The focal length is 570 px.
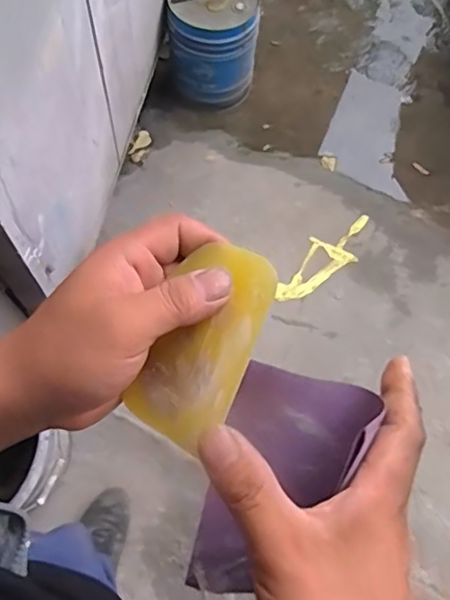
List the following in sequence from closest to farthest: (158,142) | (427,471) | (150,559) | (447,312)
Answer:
(150,559) < (427,471) < (447,312) < (158,142)

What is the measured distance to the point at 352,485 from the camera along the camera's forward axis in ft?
0.851

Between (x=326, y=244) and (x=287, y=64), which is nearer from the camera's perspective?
(x=326, y=244)

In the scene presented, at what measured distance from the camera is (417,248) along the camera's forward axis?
162.2 cm

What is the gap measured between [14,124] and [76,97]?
0.775 ft

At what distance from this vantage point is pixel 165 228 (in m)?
0.280

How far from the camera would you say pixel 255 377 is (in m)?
0.294

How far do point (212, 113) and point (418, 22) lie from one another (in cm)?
84.4

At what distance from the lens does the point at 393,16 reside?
1939 mm

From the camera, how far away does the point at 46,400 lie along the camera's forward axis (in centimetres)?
25.5

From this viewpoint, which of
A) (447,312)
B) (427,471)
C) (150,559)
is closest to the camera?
(150,559)

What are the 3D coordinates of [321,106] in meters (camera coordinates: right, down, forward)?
(0.316, -0.633, 1.797)

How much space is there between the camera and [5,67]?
708 mm

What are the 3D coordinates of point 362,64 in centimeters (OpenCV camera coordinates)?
(47.2, -80.7, 186.7)

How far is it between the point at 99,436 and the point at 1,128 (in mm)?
748

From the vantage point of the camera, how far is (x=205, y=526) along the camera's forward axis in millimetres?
321

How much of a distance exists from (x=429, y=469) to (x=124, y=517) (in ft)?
2.337

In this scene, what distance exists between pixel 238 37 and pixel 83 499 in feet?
4.026

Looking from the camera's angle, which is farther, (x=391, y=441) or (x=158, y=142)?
(x=158, y=142)

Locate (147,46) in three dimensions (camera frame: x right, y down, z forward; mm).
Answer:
(-213, -693, 1477)

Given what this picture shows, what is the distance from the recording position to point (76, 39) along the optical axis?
907 millimetres

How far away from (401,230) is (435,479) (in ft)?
2.205
